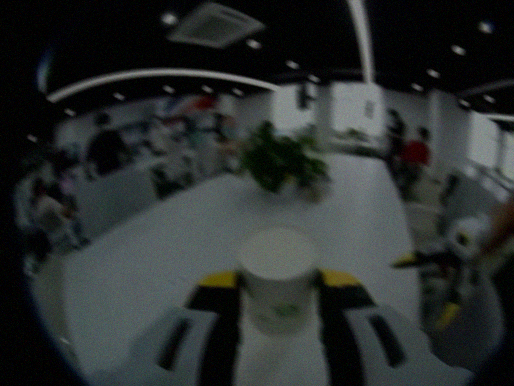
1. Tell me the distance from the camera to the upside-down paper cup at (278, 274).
The depth is 0.084m.
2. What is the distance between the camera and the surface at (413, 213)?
It's 1.010m away.
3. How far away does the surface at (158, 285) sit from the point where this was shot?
Close to 0.340m.
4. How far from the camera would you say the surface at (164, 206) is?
The camera is 0.787m from the surface at (164, 206).
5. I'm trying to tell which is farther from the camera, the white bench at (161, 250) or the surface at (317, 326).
It's the white bench at (161, 250).
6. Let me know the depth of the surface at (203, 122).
4.827m.
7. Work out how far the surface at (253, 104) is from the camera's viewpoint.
It's 5.635m away.
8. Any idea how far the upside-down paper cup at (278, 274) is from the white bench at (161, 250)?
About 0.571m apart.
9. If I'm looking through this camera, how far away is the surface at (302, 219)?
Around 0.636m.
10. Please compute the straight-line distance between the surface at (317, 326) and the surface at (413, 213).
Somewhere around 1.254m.
